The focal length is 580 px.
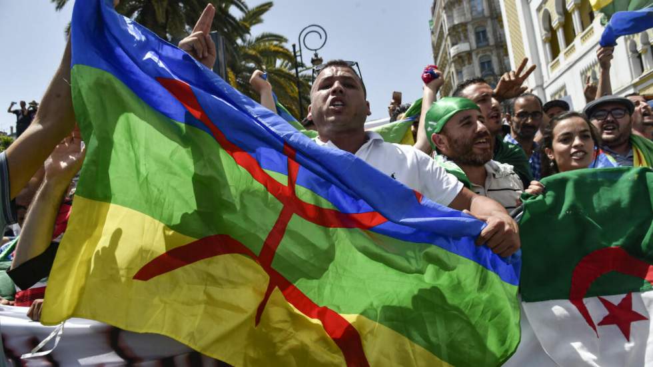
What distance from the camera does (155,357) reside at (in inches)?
94.0

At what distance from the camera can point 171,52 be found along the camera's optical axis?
249cm

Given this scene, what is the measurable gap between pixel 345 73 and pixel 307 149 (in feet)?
2.66

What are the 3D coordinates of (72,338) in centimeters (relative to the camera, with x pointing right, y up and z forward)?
(-108, -66, 245)

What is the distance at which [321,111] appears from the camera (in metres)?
2.90

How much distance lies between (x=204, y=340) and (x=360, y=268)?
66 centimetres

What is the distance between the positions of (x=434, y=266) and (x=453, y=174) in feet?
2.31

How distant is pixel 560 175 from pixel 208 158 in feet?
5.18

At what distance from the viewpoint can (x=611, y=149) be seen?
14.0 ft

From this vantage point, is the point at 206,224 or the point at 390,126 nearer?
the point at 206,224

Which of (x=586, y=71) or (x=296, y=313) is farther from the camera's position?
(x=586, y=71)

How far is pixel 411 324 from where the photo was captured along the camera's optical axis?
7.25 ft

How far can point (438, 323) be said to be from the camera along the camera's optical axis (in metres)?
2.21

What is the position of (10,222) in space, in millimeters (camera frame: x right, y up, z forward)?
(-995, -122, 1814)

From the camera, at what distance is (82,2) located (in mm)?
2369

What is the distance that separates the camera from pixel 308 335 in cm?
223

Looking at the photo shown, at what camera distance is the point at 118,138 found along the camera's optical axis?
233 cm

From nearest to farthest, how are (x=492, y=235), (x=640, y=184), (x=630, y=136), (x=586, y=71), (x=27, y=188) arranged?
(x=492, y=235)
(x=640, y=184)
(x=27, y=188)
(x=630, y=136)
(x=586, y=71)

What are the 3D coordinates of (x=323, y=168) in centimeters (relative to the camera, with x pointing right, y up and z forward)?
(-1, 6, 234)

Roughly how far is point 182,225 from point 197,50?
94 centimetres

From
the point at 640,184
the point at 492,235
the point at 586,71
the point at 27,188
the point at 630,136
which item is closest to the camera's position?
the point at 492,235

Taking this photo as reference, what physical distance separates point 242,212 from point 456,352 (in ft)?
3.26

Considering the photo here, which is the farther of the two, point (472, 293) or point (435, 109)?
point (435, 109)
